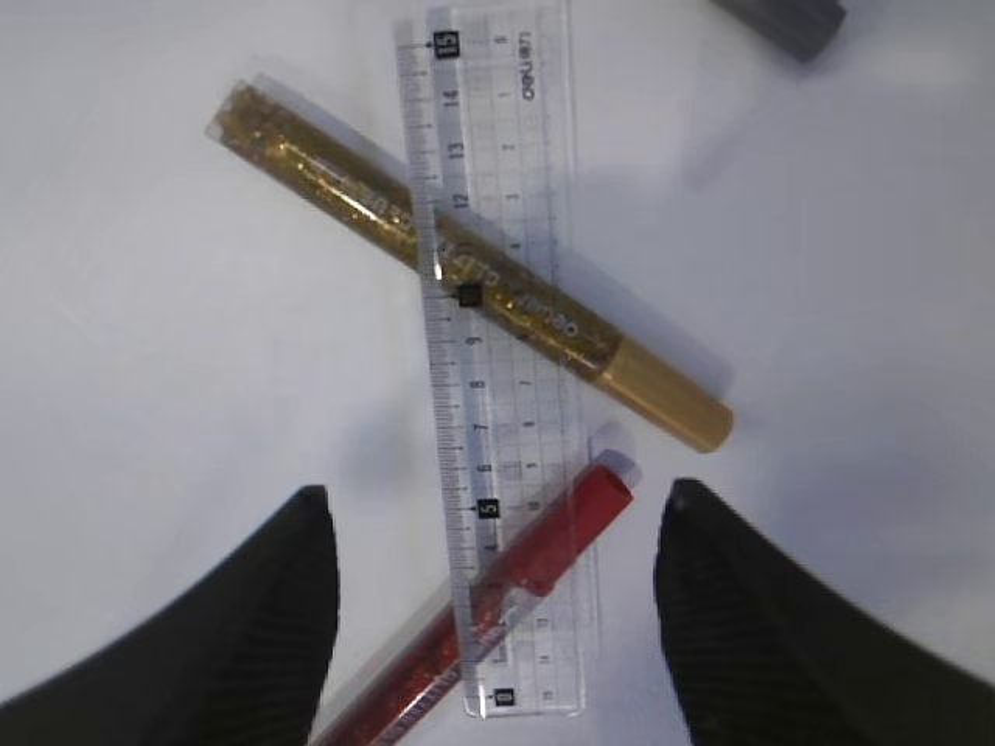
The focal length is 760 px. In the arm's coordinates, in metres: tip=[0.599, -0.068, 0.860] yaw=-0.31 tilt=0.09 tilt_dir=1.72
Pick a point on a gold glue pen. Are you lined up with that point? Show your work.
Gold glue pen: at (277, 140)
Where the gripper would land: (499, 365)
Gap right in the image ~ -0.047 m
Gap up in the image ~ 0.050 m
Image right, in the arm's axes = (cos(yaw), sin(yaw)) = (cos(-0.31), sin(-0.31)) = (0.952, -0.305)
Image up, in the arm's axes = (-sin(yaw), cos(yaw)) = (0.305, 0.952)
Move = gap right * image right + gap up * image up = -0.047 * (0.952, -0.305) + 0.050 * (0.305, 0.952) = (-0.029, 0.062) m
Goal = tip + move = (0.599, -0.068) + (-0.029, 0.062) = (0.570, -0.006) m
Length of the move = sqrt((-0.029)**2 + 0.062**2) = 0.068 m
Lined up (within 0.02 m)? 0.068 >= 0.02, so no
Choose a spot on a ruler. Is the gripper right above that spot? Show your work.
Ruler: at (485, 69)
Where the gripper would land: (499, 365)
Gap right in the image ~ -0.004 m
Gap up in the image ~ 0.065 m
Image right, in the arm's axes = (cos(yaw), sin(yaw)) = (cos(-0.31), sin(-0.31)) = (0.952, -0.305)
Image up, in the arm's axes = (-sin(yaw), cos(yaw)) = (0.305, 0.952)
Move = gap right * image right + gap up * image up = -0.004 * (0.952, -0.305) + 0.065 * (0.305, 0.952) = (0.016, 0.063) m
Goal = tip + move = (0.599, -0.068) + (0.016, 0.063) = (0.615, -0.005) m
Length of the move = sqrt(0.016**2 + 0.063**2) = 0.065 m
Lined up (within 0.02 m)? 0.065 >= 0.02, so no
